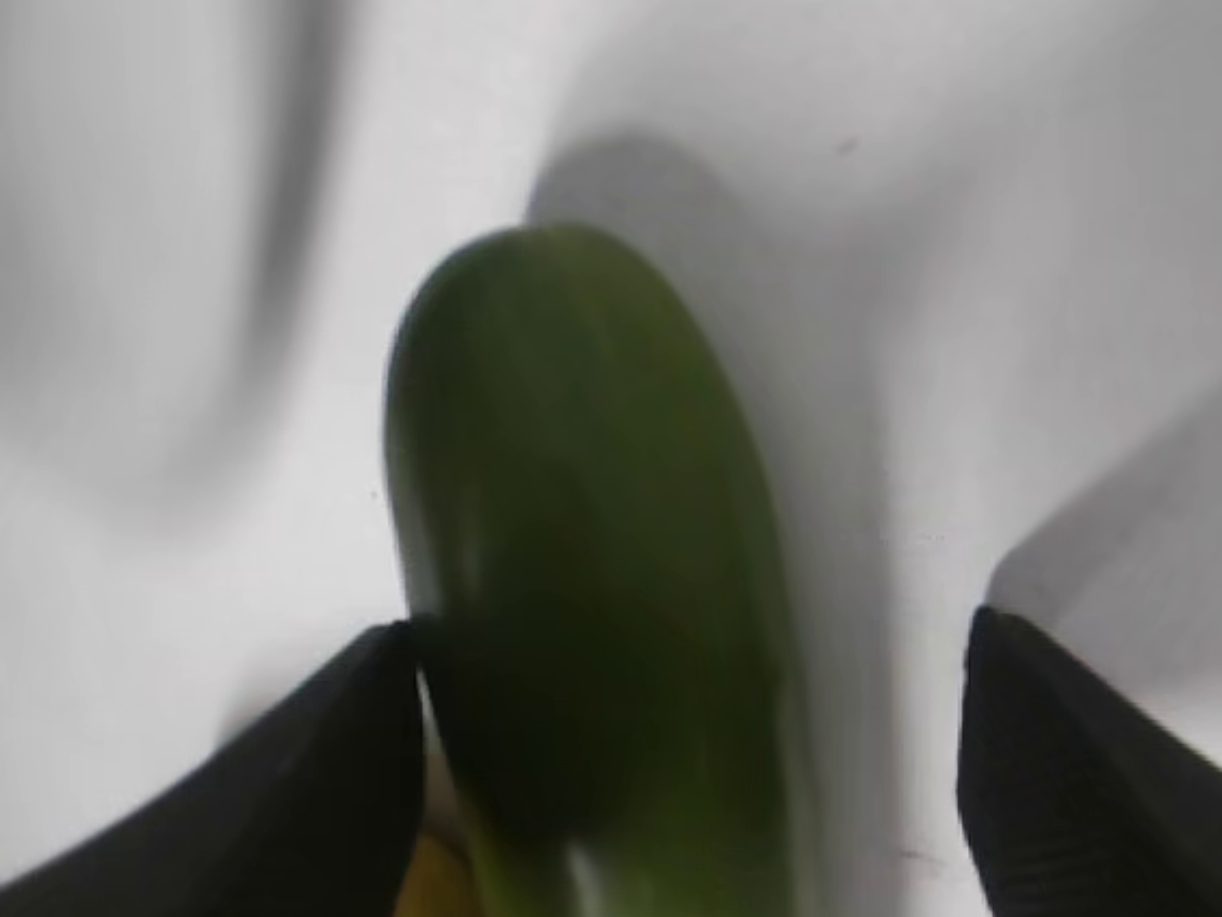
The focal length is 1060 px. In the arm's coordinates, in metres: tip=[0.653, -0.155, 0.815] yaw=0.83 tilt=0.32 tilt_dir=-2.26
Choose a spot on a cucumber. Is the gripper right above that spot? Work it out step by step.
Cucumber: pixel (579, 499)
Where the gripper would land: (688, 695)
Offset right in the image ≈ -0.007 m
Offset up in the image ≈ 0.029 m
Image right, in the arm's axes = (cos(yaw), sin(yaw)) = (cos(0.83), sin(0.83)) = (0.675, 0.738)
Image up, in the arm's axes = (-sin(yaw), cos(yaw)) = (-0.738, 0.675)
Move = offset right × image right + offset up × image up = -0.007 × (0.675, 0.738) + 0.029 × (-0.738, 0.675) = (-0.026, 0.014) m
New position = tip + move = (0.653, -0.155) + (-0.026, 0.014) = (0.627, -0.141) m
Distance to move = √((-0.026)² + 0.014²) = 0.030 m
Lined up (within 0.02 m)? 0.030 ≥ 0.02, so no
